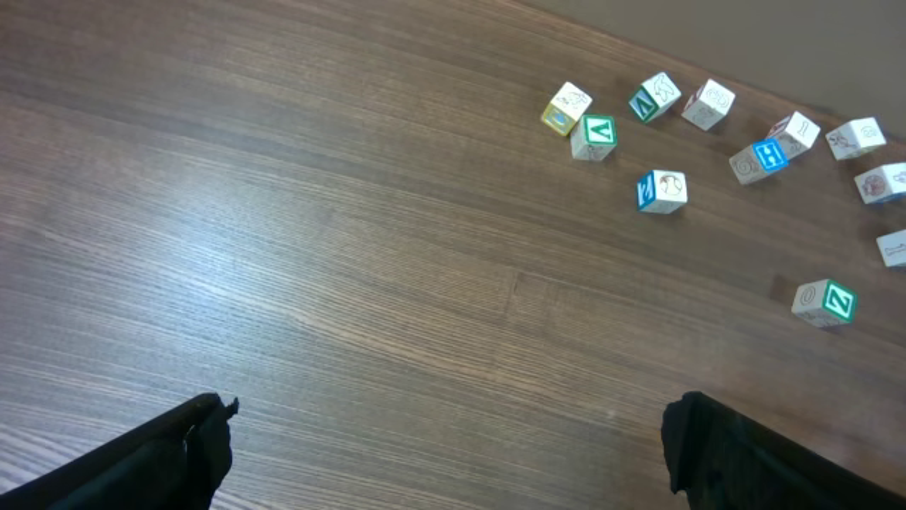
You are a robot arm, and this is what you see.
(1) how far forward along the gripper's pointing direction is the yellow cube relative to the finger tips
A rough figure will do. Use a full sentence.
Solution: The remaining forward travel before the fingers are even with the yellow cube is 366 mm.
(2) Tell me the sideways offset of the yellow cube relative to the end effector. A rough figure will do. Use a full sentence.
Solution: Measured left/right from the fingertips, the yellow cube sits 101 mm right.
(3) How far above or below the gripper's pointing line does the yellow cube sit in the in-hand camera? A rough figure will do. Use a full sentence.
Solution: In the wrist view, the vertical jog that puts the tool tip in line with the yellow cube is 7 mm up.
